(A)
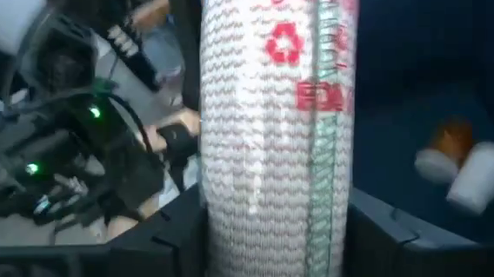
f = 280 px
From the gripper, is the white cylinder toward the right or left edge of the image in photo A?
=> Right
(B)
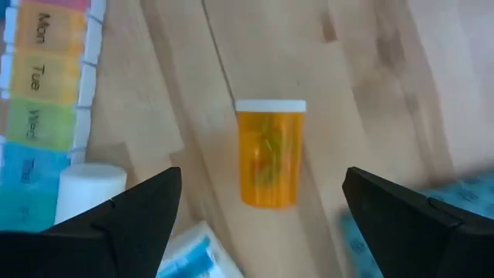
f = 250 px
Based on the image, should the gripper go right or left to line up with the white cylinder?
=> Left
